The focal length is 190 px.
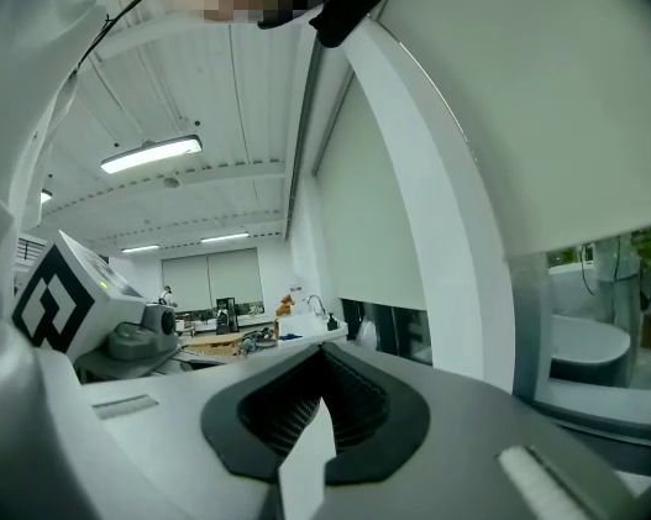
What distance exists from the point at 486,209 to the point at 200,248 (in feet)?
15.740

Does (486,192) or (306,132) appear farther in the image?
(306,132)

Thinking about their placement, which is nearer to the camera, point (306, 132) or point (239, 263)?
point (306, 132)

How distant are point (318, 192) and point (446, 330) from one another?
209.0cm

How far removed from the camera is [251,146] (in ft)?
6.577

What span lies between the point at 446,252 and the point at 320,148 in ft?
6.149

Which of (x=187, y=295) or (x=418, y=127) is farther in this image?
(x=187, y=295)

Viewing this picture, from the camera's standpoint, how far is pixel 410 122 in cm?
51.7

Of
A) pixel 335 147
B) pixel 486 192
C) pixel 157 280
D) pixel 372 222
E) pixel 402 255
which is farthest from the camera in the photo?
pixel 157 280

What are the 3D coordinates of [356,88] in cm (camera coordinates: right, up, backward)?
(21.7, 122.1, -103.6)

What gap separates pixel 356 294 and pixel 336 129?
1513mm

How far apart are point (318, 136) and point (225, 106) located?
97.6 cm

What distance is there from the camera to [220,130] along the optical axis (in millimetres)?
1650

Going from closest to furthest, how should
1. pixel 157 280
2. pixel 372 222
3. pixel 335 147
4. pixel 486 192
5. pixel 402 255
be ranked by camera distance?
1. pixel 486 192
2. pixel 402 255
3. pixel 372 222
4. pixel 335 147
5. pixel 157 280

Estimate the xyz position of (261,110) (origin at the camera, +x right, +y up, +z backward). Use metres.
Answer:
(-0.651, 1.500, -1.526)

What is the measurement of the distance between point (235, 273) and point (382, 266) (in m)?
3.754

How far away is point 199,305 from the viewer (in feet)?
12.121

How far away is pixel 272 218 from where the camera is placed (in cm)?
372.8

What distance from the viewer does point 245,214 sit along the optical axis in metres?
3.688

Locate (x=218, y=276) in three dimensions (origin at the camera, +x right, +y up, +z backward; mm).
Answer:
(-2445, -372, -3924)

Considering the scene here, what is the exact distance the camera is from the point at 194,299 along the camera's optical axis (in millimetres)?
3701

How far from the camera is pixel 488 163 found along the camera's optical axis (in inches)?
16.65

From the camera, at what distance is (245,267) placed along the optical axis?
13.462 feet
